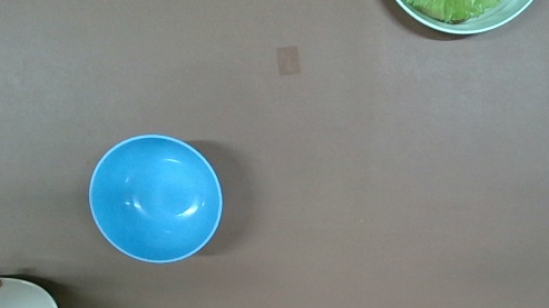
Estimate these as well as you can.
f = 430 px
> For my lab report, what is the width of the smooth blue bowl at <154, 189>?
13.4 centimeters.
